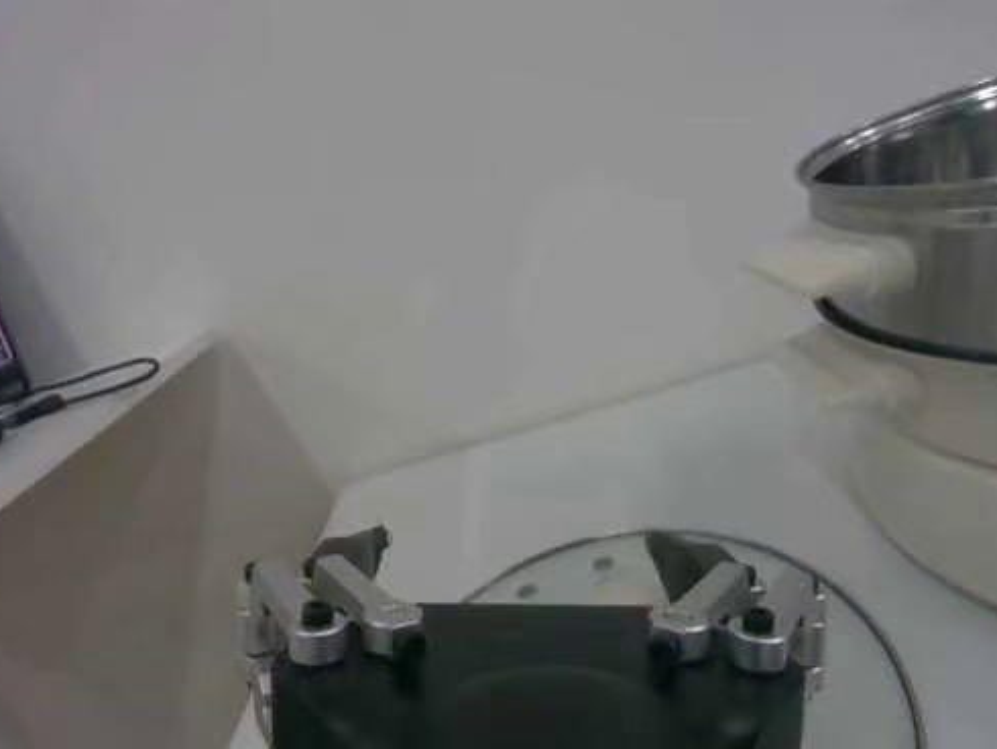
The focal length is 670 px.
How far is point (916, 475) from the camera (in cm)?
33.4
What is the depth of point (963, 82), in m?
0.546
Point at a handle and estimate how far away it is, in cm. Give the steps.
Pixel: (853, 265)
Edges: (766, 252), (914, 277)
Span in the image = √((914 - 766)² + (277 - 252)²) = 150 px
Physical span ≈ 6.9 cm
Distance = focal length · physical span / span in the image = 670 · 6.9 / 150 = 30.8 cm
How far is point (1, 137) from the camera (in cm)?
60.4
